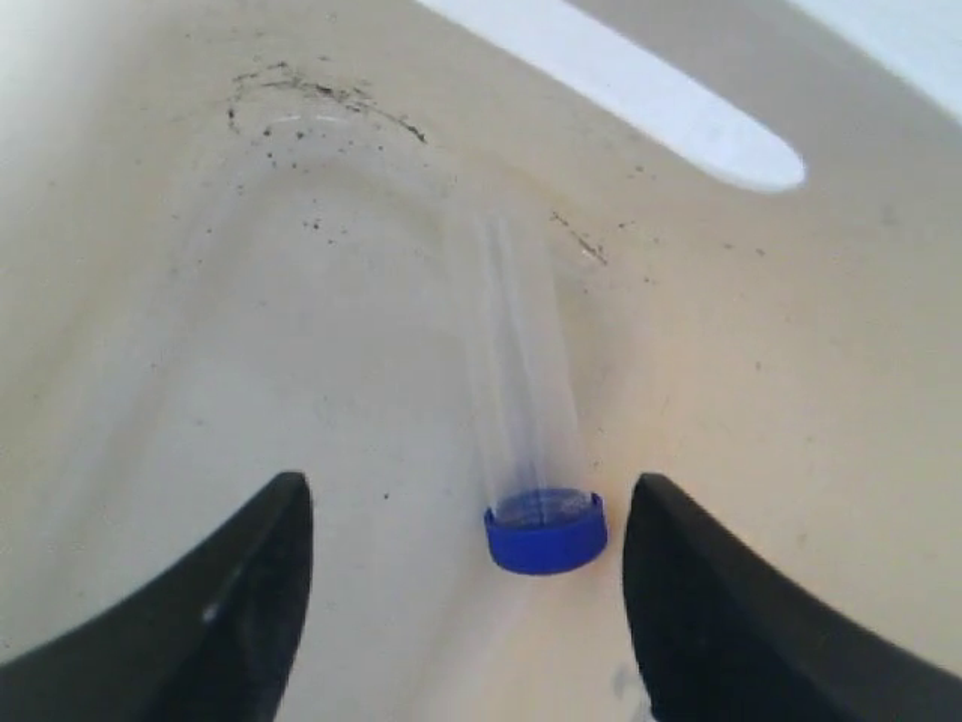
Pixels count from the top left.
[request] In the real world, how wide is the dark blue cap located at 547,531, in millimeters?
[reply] ~33mm
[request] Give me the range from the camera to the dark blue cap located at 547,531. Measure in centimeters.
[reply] ~20.2cm
